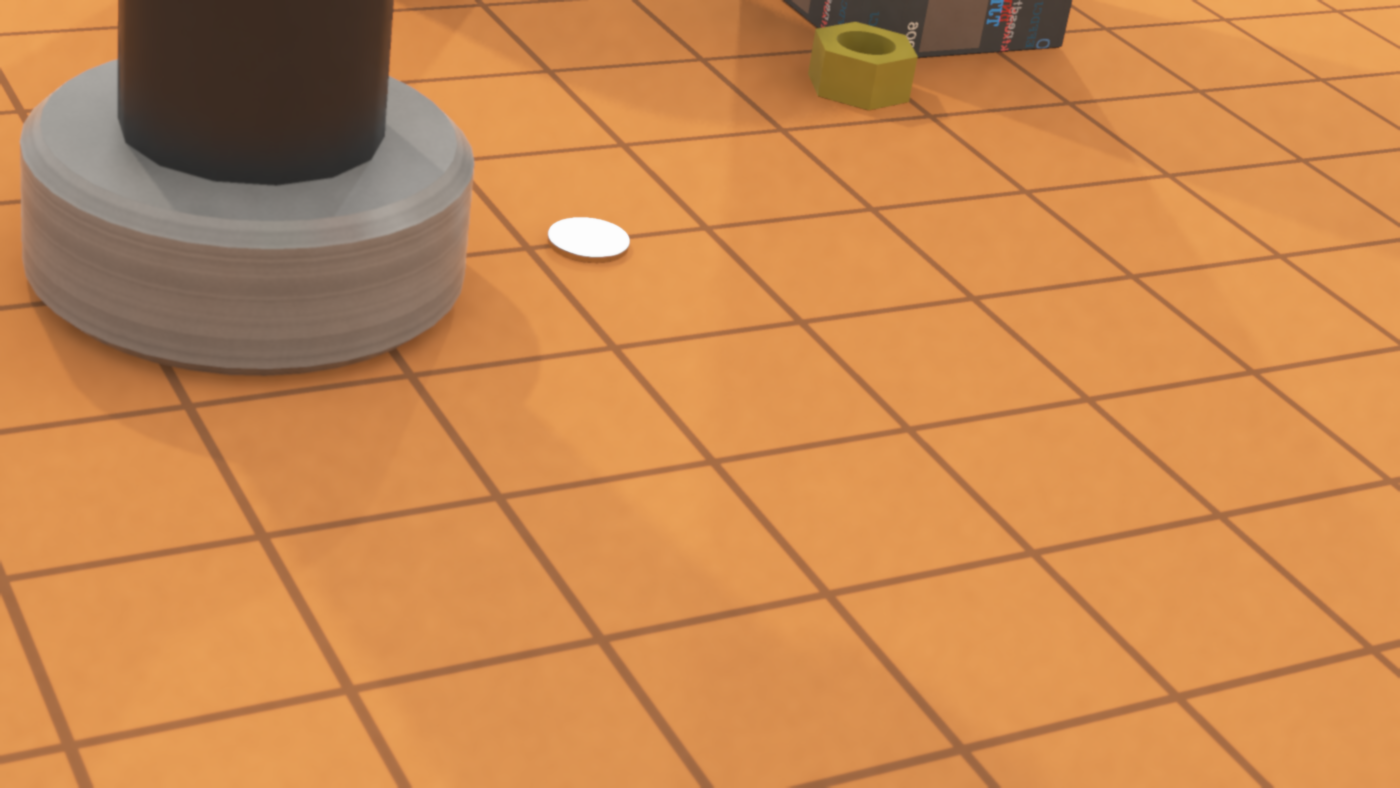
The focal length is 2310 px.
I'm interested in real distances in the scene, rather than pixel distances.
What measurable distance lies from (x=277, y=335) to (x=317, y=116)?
44mm

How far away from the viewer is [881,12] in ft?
2.115

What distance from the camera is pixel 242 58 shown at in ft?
1.464

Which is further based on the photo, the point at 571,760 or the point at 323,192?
the point at 323,192

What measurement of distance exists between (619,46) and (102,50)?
13.9 cm

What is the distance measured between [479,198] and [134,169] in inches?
4.18

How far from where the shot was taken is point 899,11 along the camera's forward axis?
2.123 ft

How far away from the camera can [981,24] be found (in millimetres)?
663

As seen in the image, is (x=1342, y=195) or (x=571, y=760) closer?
(x=571, y=760)

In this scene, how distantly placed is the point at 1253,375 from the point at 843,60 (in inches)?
6.12

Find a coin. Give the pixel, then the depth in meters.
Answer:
(588,240), 0.531 meters

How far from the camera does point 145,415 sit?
1.467 ft

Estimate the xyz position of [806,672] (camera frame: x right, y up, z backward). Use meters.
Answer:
(0.019, -0.049, -0.405)

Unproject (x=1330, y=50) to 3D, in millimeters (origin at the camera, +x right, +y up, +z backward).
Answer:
(194, 106, -710)

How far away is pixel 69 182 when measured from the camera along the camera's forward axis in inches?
17.87

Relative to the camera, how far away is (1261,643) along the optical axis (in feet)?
1.413

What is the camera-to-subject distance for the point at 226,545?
41.4 cm
